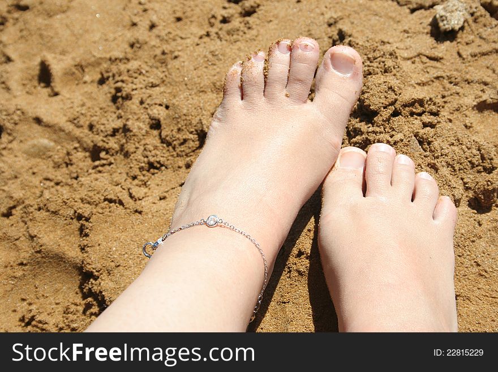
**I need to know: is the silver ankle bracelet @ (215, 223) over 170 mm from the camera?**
yes

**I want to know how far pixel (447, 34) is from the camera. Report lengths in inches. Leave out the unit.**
19.6

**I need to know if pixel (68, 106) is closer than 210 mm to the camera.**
no

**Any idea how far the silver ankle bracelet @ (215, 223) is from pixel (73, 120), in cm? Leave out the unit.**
17.0

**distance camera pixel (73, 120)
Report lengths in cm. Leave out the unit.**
51.9

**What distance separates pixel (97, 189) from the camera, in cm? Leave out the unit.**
49.3

